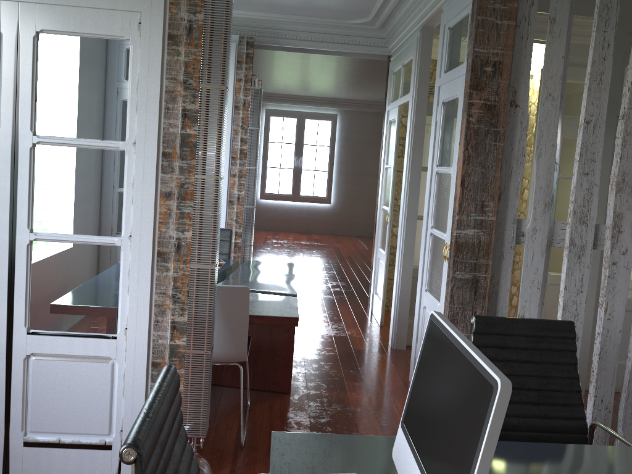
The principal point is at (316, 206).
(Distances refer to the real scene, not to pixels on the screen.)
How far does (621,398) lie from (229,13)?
253cm

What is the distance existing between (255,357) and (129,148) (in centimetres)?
189

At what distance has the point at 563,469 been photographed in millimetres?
1618

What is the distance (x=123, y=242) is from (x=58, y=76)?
778 millimetres

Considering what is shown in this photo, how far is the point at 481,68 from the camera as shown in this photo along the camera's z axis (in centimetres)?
237

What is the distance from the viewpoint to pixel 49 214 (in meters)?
2.45

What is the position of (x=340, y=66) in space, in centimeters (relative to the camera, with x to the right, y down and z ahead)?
(35, -204, 795)

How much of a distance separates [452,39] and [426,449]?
119 inches

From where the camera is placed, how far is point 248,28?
5.65 m

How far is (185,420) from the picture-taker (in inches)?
98.3

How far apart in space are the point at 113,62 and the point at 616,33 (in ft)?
11.1

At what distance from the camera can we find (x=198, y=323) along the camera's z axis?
2.46 m

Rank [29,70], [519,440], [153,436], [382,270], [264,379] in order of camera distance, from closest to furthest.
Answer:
1. [153,436]
2. [519,440]
3. [29,70]
4. [264,379]
5. [382,270]

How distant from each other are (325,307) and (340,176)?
21.0ft

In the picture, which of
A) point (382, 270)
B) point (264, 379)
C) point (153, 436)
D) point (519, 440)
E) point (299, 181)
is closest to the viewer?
point (153, 436)

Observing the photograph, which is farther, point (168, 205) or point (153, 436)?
point (168, 205)

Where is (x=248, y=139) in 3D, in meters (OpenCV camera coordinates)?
(-0.68, -0.67, 5.48)

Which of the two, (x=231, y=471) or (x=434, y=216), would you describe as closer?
(x=231, y=471)

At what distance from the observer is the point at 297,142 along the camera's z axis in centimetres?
1194

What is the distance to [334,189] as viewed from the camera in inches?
481

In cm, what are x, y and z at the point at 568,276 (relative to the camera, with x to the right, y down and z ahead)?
(116, 32, 252)

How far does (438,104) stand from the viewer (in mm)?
3859

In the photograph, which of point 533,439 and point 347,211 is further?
point 347,211
